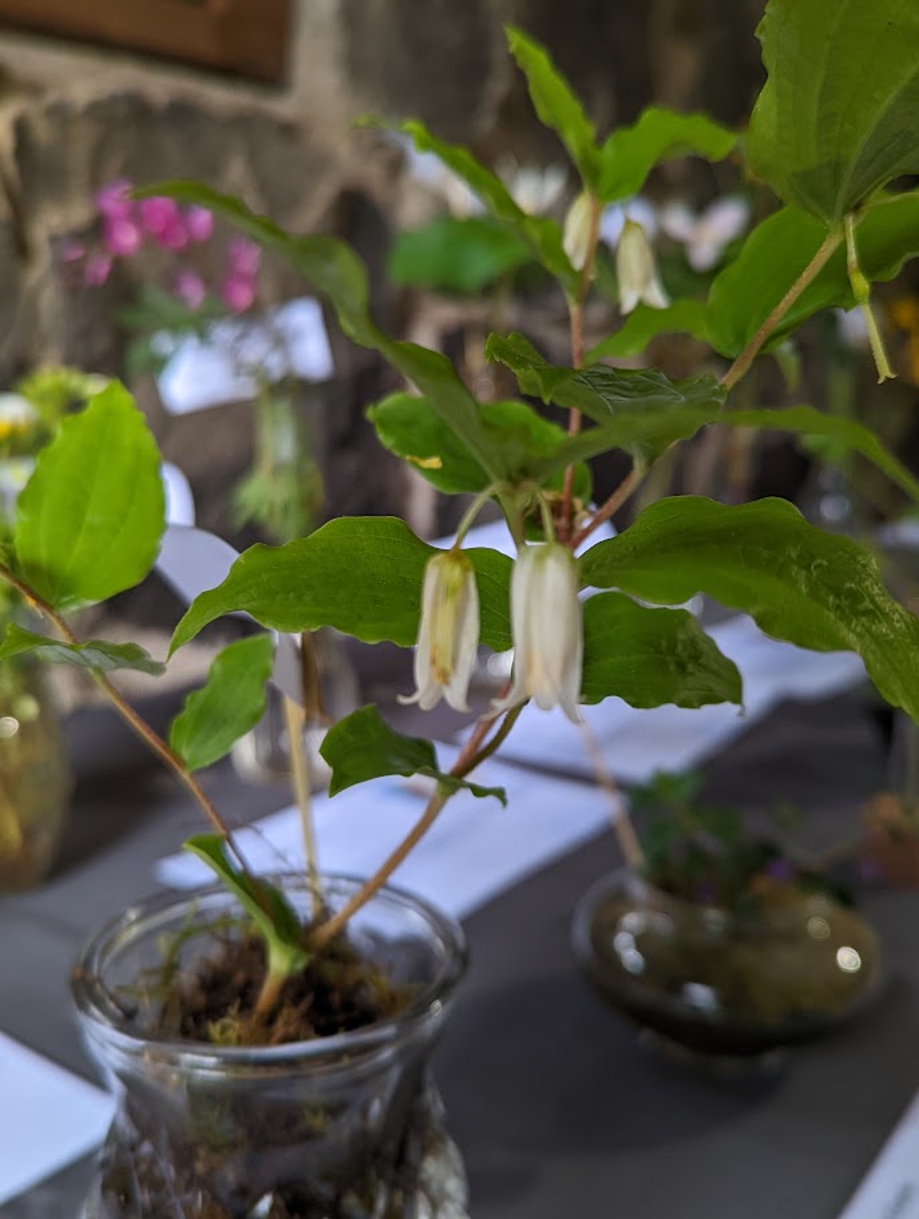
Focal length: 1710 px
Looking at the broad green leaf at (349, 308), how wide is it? Approximately 1.0 inches.
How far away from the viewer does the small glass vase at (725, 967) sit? Roughly 13.8 inches from the viewpoint.
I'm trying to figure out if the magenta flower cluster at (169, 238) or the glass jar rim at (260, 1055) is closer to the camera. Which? The glass jar rim, I think.
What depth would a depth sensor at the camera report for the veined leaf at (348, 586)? About 9.2 inches.
